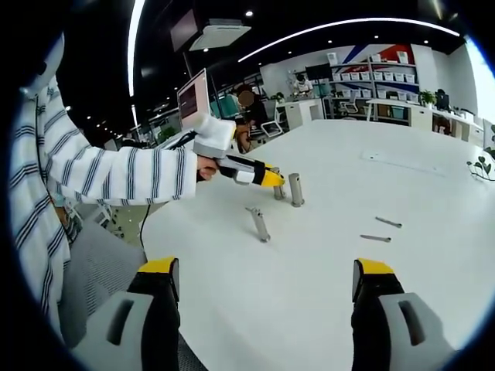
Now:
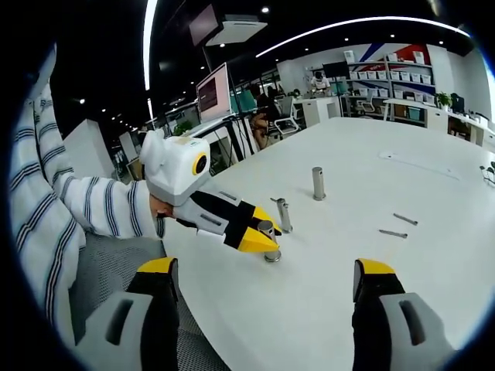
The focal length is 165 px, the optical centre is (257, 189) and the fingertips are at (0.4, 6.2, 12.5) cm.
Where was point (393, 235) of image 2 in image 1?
[375, 240]
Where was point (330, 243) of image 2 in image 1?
[309, 251]
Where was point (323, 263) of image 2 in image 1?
[302, 272]
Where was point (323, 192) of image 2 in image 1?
[302, 198]
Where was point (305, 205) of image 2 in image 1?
[283, 212]
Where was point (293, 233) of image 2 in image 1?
[271, 241]
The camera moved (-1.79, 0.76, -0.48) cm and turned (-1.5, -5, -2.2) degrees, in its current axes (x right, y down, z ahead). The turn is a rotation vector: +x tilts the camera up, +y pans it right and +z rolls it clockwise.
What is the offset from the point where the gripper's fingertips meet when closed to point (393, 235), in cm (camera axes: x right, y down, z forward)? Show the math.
Match in image 1: (375, 240)
Lens distortion: too large to triangulate
Depth by eye ≈ 18.2 cm
Right of the camera ≈ 20.8 cm
Down from the camera ≈ 7.0 cm
Offset = (right, down, depth) − fingertips = (20.8, 7.0, 18.2) − (0.4, 6.2, 12.5) = (20.4, 0.8, 5.7) cm
Is that point where the fingertips would close? no
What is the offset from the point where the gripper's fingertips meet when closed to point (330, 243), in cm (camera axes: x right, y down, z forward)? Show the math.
Match in image 1: (309, 251)
Lens distortion: too large to triangulate
Depth by eye ≈ 21.8 cm
Right of the camera ≈ 10.8 cm
Down from the camera ≈ 8.0 cm
Offset = (right, down, depth) − fingertips = (10.8, 8.0, 21.8) − (0.4, 6.2, 12.5) = (10.4, 1.8, 9.3) cm
Is that point where the fingertips would close? no
